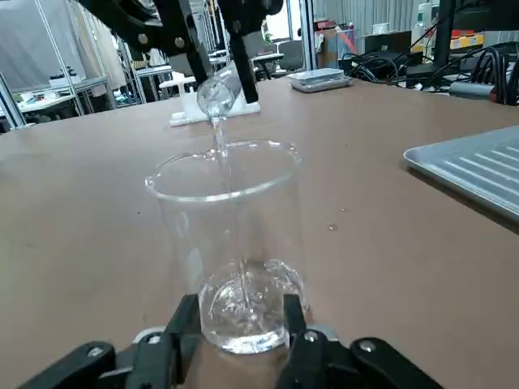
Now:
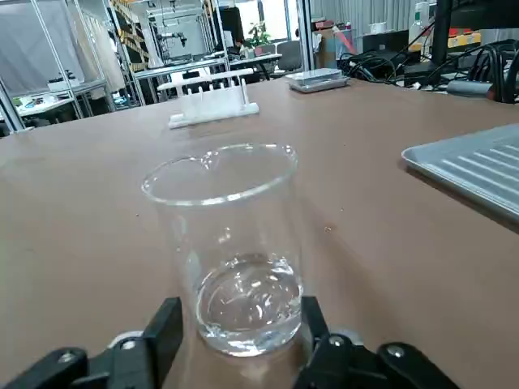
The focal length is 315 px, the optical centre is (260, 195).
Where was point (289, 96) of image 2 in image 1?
[290, 95]
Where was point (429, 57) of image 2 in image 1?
[431, 58]
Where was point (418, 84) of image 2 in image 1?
[420, 85]
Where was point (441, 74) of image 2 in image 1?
[443, 75]
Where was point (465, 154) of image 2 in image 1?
[466, 155]
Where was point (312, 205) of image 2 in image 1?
[314, 204]
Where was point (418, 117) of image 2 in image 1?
[420, 118]
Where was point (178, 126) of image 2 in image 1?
[179, 124]
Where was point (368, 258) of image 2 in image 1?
[370, 258]
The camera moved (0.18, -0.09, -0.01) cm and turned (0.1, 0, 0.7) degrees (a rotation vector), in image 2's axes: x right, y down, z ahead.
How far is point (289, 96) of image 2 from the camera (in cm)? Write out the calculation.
Match in image 1: (290, 95)
Lens distortion: small
Corrected for the turn = (290, 95) rotated by (-0.1, 0, -0.7) degrees = (289, 95)
Disparity in y = 95 - 96 = -1 px, too small to triangulate
Depth: about 90.1 cm
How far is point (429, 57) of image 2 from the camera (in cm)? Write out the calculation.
Match in image 1: (431, 58)
Lens distortion: small
Corrected for the turn = (431, 58) rotated by (-0.1, 0, -0.7) degrees = (429, 57)
Disparity in x = 429 - 429 = 0 px, too small to triangulate
Depth: about 106.1 cm
